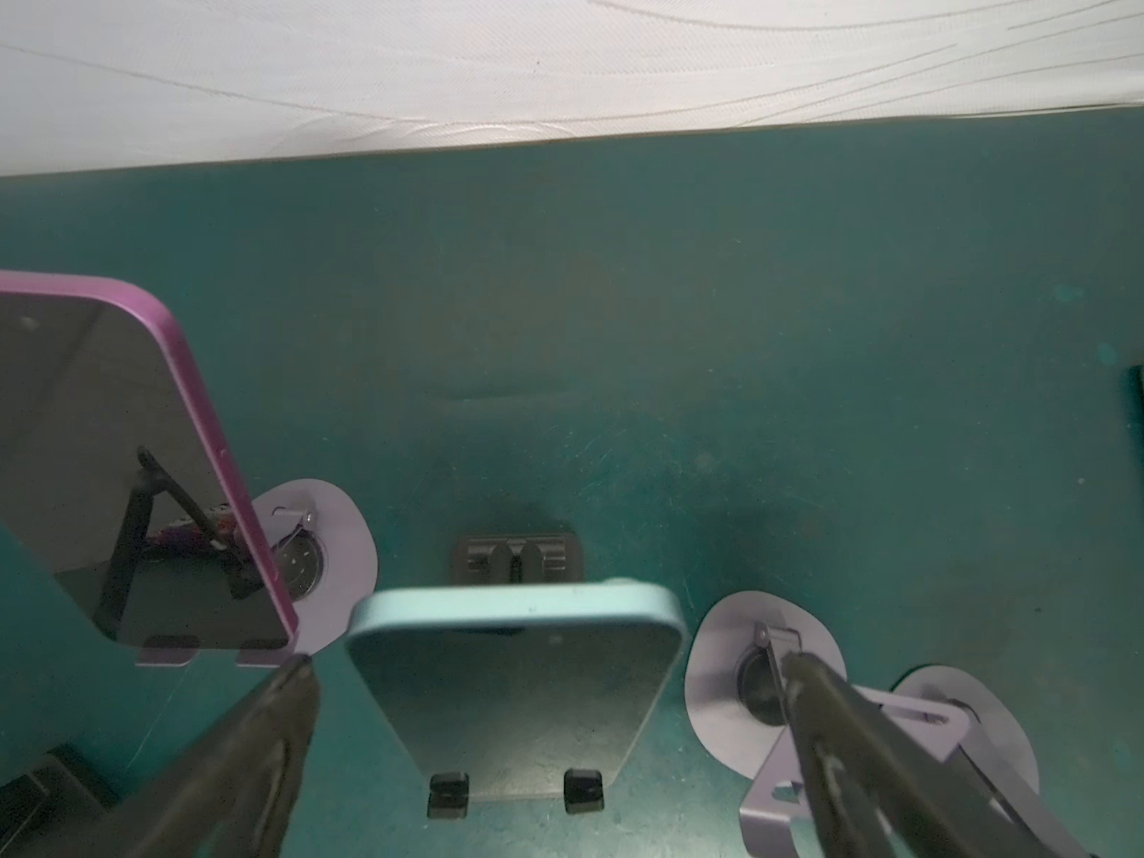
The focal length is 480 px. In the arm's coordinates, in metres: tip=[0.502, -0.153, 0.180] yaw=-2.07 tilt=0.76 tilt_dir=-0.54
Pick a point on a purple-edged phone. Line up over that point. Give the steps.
Purple-edged phone: pixel (40, 370)
Spot straight below the gripper: (542, 678)
Gap right in the image: about -0.119 m
Gap up in the image: about 0.064 m
Image right, in the arm's axes = (cos(yaw), sin(yaw)) = (cos(-2.07), sin(-2.07)) = (-0.479, -0.878)
Image up, in the arm's axes = (-sin(yaw), cos(yaw)) = (0.878, -0.479)
Move = gap right * image right + gap up * image up = -0.119 * (-0.479, -0.878) + 0.064 * (0.878, -0.479) = (0.113, 0.074) m
New position = tip + move = (0.502, -0.153) + (0.113, 0.074) = (0.615, -0.079) m
Length of the move = sqrt(0.113^2 + 0.074^2) = 0.135 m
Lined up already (within 0.02 m)? 0.135 >= 0.02, so no
